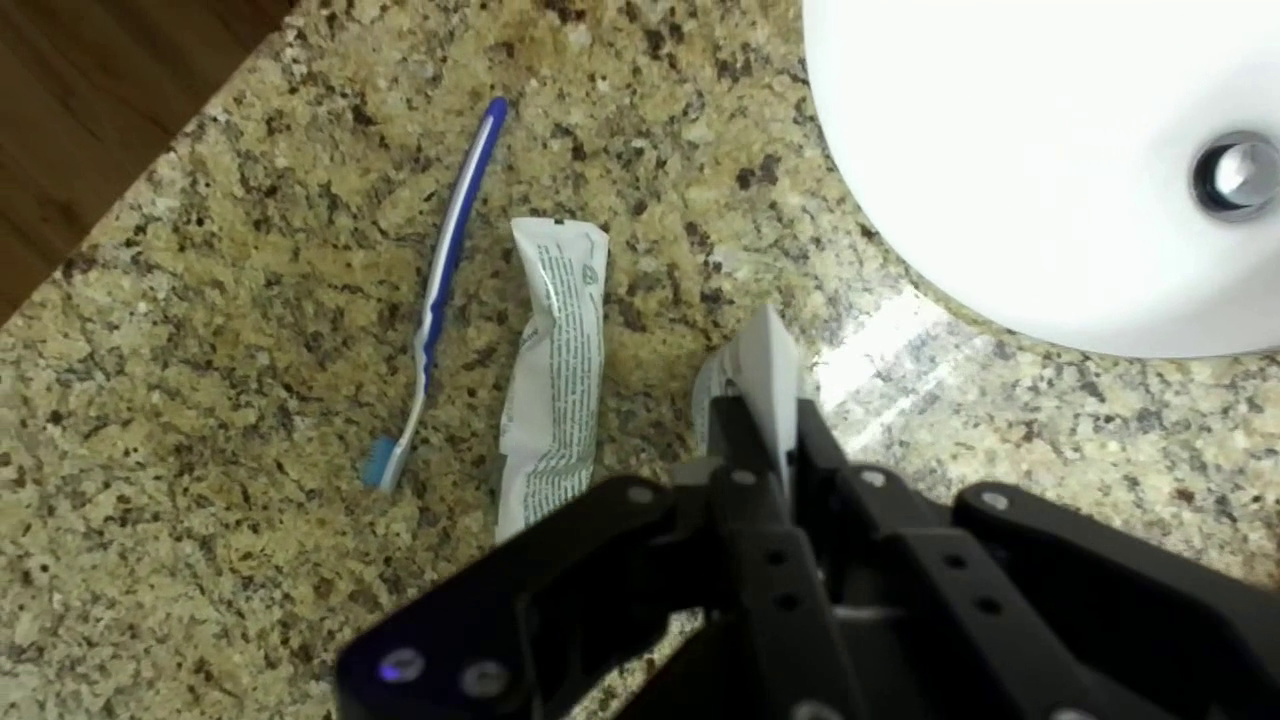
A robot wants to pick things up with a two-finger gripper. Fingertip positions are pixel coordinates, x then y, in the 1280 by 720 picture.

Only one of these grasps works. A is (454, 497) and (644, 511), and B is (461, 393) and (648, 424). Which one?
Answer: B

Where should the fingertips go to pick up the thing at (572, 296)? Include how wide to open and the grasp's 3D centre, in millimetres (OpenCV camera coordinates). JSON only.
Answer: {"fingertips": [[493, 362], [629, 385]], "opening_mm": 62, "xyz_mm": [-35, 4, 327]}

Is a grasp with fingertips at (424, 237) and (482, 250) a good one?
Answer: Yes

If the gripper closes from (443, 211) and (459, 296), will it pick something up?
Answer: No

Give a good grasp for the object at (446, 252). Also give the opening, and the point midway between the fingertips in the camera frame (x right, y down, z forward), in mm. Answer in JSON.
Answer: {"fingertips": [[410, 287], [472, 309]], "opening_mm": 31, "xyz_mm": [-92, -30, 338]}

